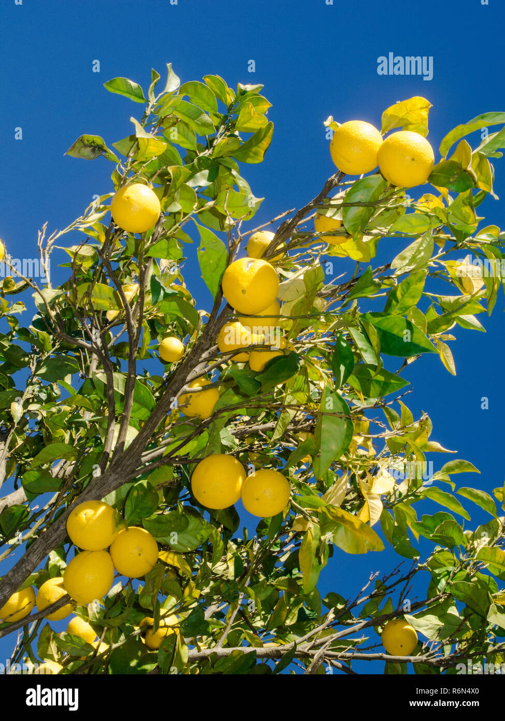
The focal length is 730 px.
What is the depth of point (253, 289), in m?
0.944
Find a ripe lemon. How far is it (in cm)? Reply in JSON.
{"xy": [217, 481], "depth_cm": 103.9}
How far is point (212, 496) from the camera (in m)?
1.050
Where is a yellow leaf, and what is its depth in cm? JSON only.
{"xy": [407, 116], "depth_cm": 99.7}
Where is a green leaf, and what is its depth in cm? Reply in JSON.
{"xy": [331, 432], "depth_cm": 91.9}
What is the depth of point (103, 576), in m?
1.046
